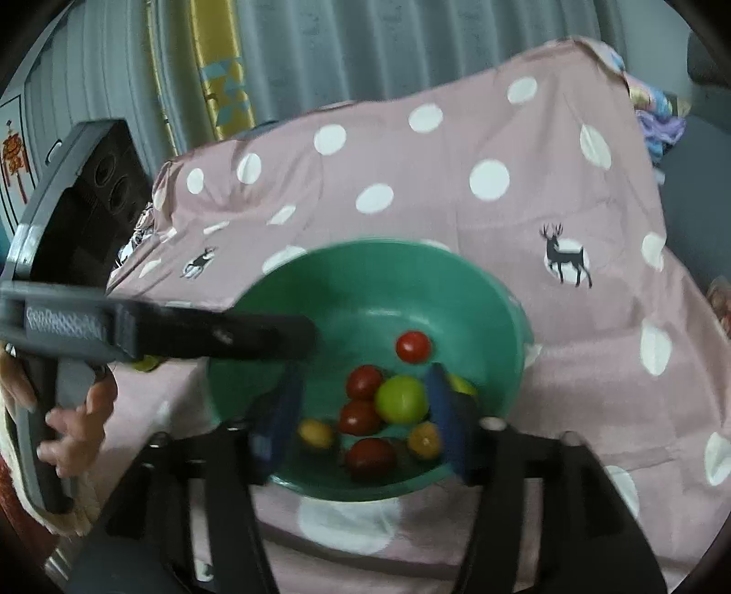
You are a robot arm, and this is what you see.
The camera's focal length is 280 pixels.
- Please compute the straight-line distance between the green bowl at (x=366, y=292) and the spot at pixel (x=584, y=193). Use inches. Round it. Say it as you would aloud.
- thirteen inches
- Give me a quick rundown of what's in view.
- A green bowl holding small round red, green and yellowish items sits on a pink cloth with white dots and deer prints. Dark gripper parts are in the foreground, with someone's hand at the left edge. Grey curtains with a yellow strip hang behind.
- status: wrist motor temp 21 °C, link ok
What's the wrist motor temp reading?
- 21 °C
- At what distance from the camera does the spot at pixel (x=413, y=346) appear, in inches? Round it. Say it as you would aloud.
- nine inches
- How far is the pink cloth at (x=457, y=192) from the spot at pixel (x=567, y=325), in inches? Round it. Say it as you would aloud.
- eleven inches
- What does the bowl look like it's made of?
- Probably plastic
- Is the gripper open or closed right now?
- It's open, with a clear gap between the two fingers.
